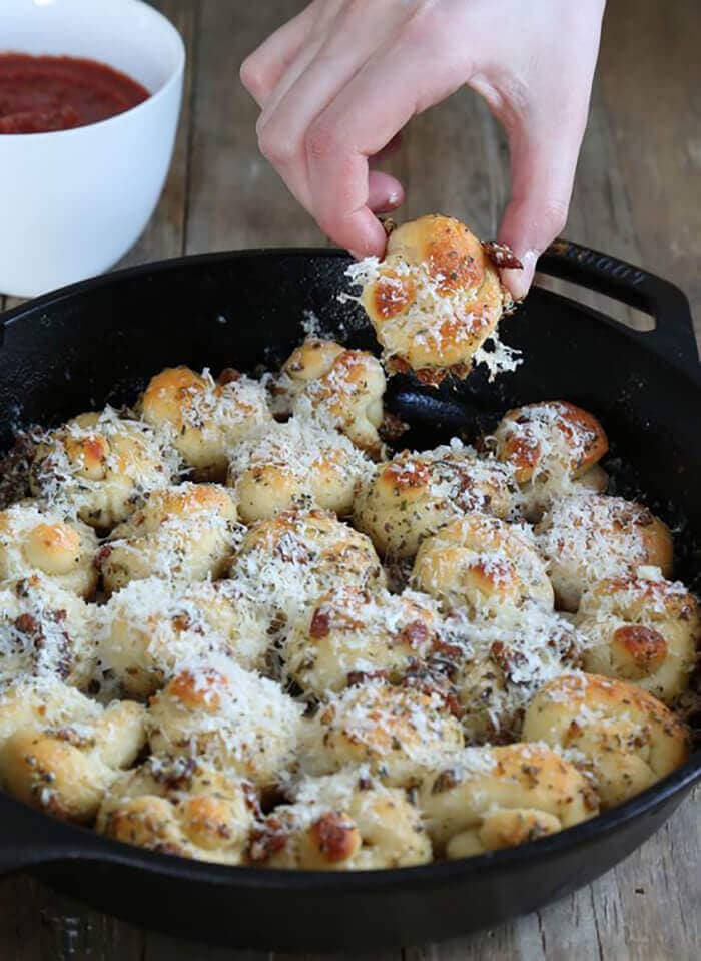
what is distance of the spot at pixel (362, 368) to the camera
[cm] 77.9 centimeters
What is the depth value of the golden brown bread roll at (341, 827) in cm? 59.3 centimeters
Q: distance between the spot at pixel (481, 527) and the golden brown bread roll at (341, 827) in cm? 15.3 centimeters
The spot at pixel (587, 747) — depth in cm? 63.0 centimeters
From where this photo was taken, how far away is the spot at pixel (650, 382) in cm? 76.6 centimeters
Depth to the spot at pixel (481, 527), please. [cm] 71.2 centimeters
